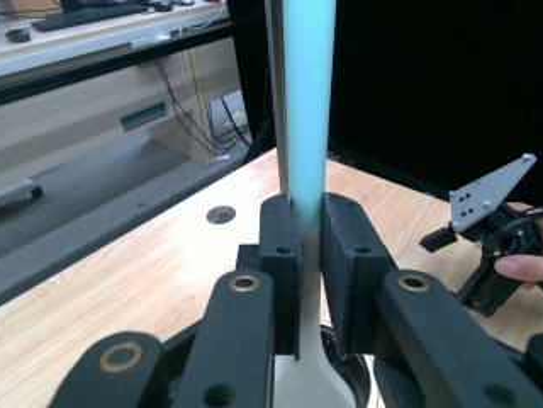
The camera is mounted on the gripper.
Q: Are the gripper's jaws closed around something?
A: Yes, they are.
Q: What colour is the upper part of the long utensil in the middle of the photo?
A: It is light blue.
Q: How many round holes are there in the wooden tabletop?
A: There is one round hole in the tabletop.
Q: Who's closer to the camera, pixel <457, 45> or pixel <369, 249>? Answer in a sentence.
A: Between pixel <457, 45> and pixel <369, 249>, the lens is nearest to pixel <369, 249>.
